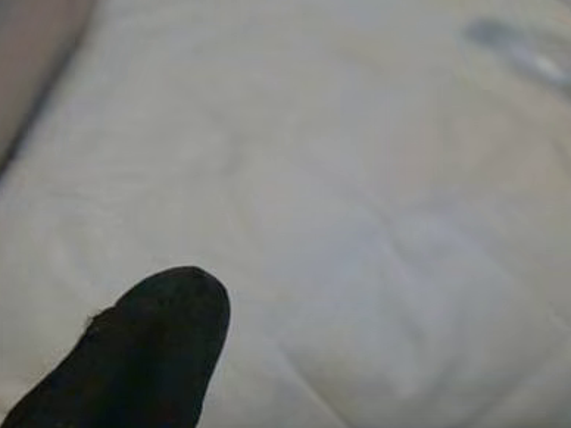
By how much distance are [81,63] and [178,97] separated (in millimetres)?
95

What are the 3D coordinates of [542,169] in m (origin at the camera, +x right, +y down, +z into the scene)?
(0.146, -0.026, 0.329)

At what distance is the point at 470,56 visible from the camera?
1.290ft

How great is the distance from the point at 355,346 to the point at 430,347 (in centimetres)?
3.9

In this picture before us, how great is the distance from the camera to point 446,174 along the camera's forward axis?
341 mm

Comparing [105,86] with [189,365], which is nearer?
[189,365]

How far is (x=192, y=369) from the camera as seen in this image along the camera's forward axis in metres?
0.088

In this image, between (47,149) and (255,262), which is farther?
(47,149)

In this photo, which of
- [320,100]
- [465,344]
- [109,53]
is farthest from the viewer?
[109,53]

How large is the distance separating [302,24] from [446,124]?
0.147 m

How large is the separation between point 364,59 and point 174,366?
360 mm

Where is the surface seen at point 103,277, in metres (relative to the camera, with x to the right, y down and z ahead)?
(-0.101, 0.036, 0.350)

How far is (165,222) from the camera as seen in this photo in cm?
36.3

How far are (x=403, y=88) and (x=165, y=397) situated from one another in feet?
1.114

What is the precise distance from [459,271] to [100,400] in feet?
0.881

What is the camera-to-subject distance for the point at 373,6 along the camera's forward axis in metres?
0.446

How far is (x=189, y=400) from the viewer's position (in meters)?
0.086

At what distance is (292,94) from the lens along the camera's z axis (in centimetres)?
40.6

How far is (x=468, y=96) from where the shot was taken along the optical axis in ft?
1.220

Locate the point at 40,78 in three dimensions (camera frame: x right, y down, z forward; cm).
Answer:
(-17.0, -9.4, 45.4)

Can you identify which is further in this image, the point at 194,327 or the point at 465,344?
the point at 465,344

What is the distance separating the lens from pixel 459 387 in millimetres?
293

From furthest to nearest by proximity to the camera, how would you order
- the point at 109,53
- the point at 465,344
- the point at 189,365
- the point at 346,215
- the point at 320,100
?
the point at 109,53 > the point at 320,100 > the point at 346,215 > the point at 465,344 > the point at 189,365
